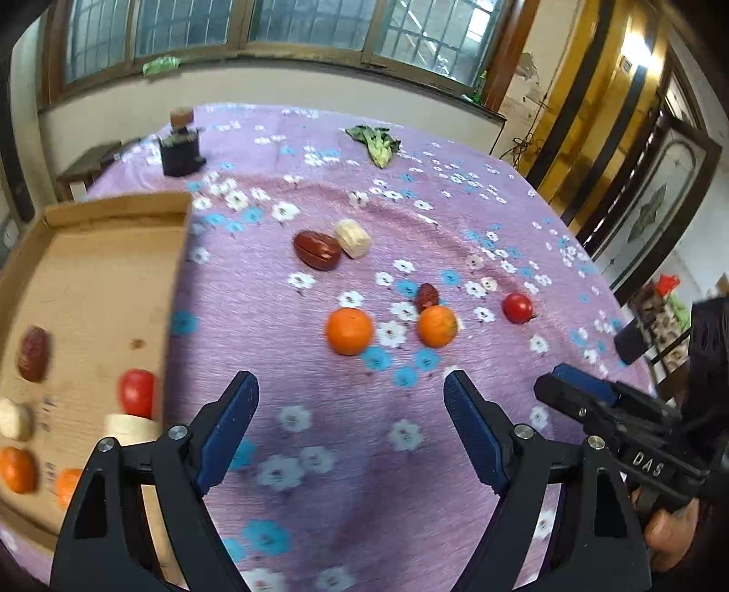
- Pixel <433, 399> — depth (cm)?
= 18.8
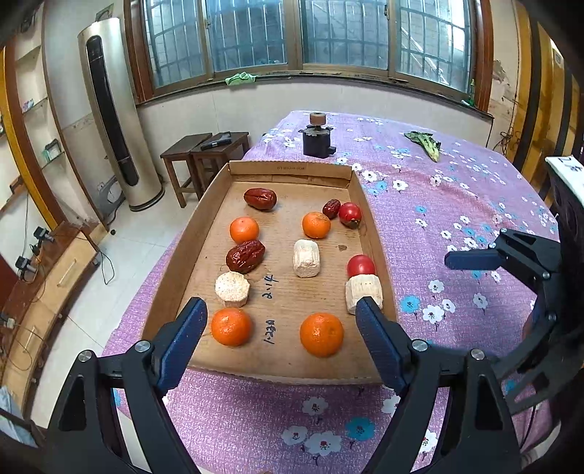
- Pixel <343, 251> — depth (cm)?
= 25.6
